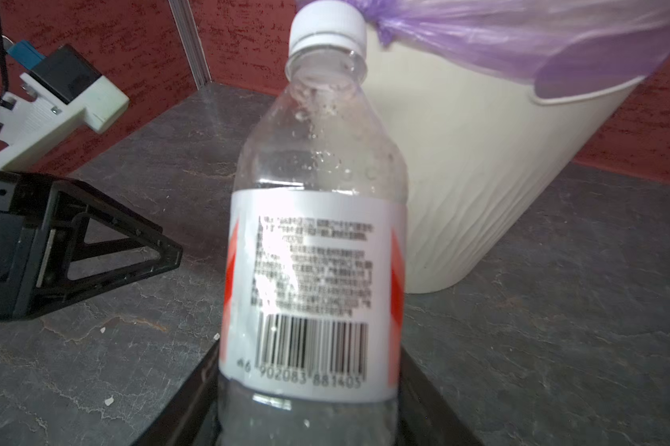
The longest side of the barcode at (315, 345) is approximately 0.03 m.
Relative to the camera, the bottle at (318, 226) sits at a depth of 0.07 m.
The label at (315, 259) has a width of 0.05 m.
